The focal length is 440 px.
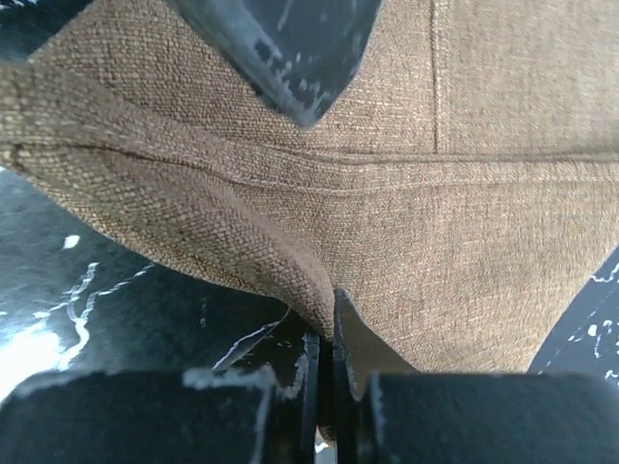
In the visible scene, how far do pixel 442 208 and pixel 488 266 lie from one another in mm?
37

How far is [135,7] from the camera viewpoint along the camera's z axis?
5.07 inches

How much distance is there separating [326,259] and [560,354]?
158 mm

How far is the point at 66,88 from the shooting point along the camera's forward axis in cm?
11.8

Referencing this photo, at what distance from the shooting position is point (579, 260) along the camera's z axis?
0.691 ft

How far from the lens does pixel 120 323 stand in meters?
0.140

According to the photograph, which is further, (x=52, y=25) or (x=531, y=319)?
(x=531, y=319)

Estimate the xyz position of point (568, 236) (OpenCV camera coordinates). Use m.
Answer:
(0.127, 0.002, 0.206)

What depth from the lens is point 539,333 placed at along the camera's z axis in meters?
0.203

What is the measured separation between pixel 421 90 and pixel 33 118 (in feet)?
0.431

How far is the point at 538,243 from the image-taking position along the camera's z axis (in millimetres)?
199

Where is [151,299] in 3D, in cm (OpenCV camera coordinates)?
(-5.1, 2.2, 14.3)

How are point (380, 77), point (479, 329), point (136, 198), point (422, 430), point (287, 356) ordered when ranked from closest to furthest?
point (422, 430) < point (287, 356) < point (136, 198) < point (380, 77) < point (479, 329)

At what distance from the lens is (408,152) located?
6.72 inches

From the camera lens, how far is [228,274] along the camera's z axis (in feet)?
0.420

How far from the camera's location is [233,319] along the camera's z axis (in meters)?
0.154

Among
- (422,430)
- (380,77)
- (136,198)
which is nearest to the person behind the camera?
(422,430)

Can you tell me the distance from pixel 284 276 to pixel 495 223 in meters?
0.114

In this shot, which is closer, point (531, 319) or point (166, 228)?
point (166, 228)

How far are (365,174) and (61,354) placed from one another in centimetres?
11.5

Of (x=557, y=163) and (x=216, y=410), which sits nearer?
(x=216, y=410)

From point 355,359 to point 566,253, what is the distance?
0.169 metres

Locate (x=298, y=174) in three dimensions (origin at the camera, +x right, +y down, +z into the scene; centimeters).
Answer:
(-0.3, -1.9, 14.6)
